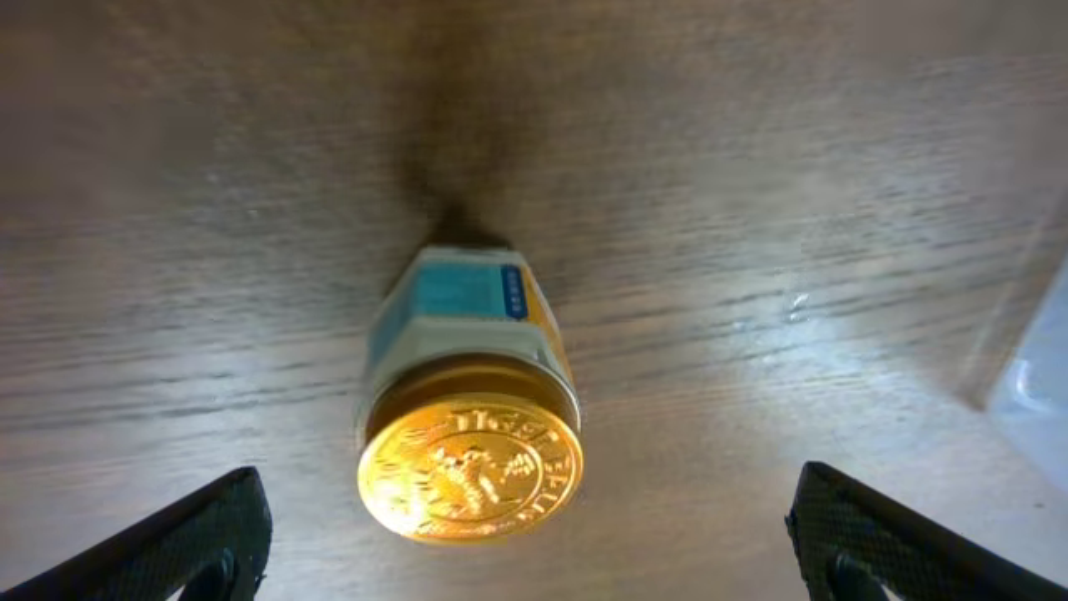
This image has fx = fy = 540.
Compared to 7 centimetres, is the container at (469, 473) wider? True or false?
false
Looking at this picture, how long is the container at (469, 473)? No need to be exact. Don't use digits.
six centimetres
